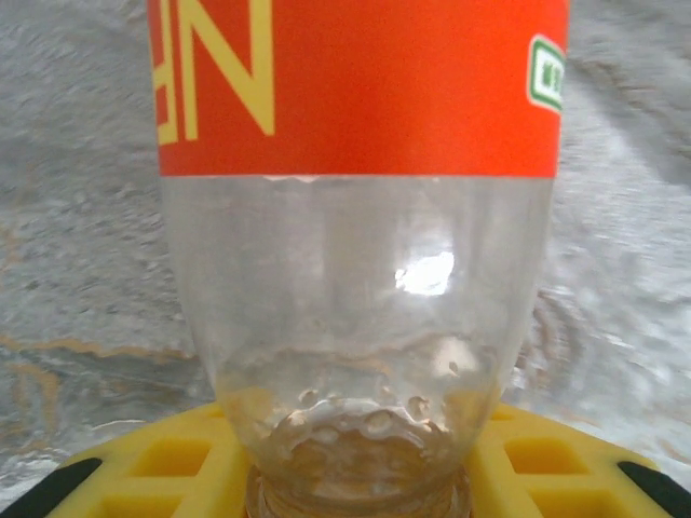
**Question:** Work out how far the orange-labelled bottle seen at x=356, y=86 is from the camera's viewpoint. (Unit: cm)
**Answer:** From the viewpoint of this photo, the orange-labelled bottle seen at x=356, y=86 is 5.9 centimeters away.

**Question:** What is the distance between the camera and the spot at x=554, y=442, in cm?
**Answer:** From the look of it, the spot at x=554, y=442 is 6.9 centimeters from the camera.

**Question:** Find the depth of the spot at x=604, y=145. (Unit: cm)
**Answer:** From where the picture was taken, the spot at x=604, y=145 is about 19.1 centimeters away.

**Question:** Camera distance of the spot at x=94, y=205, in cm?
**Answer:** The range from the camera to the spot at x=94, y=205 is 12.9 centimeters.

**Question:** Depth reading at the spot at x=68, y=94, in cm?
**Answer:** The camera is separated from the spot at x=68, y=94 by 13.0 centimeters.

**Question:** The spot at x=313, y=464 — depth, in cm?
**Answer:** Measured from the camera, the spot at x=313, y=464 is 6.2 centimeters away.

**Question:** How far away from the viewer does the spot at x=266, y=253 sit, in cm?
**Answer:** Measured from the camera, the spot at x=266, y=253 is 6.5 centimeters away.

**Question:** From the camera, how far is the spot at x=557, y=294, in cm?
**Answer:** The distance between the lens and the spot at x=557, y=294 is 17.5 centimeters.

